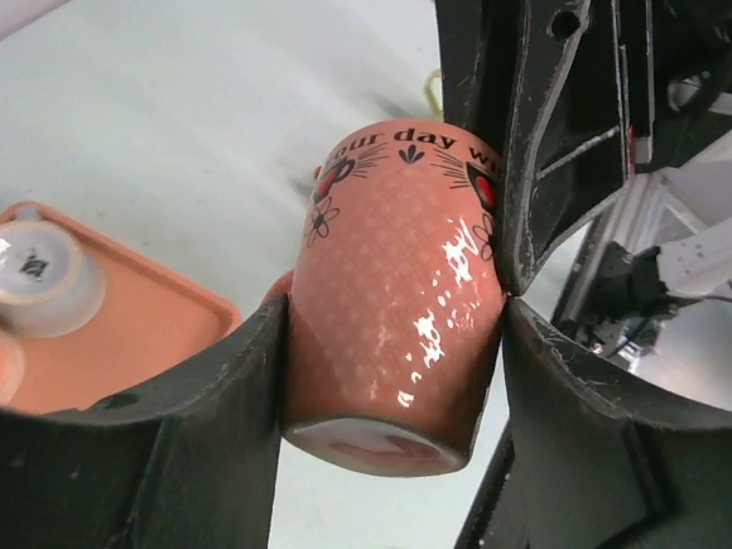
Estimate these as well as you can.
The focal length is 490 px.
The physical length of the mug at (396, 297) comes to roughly 9.7 centimetres.
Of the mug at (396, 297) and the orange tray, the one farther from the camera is the orange tray.
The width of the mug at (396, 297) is 5.6 centimetres.
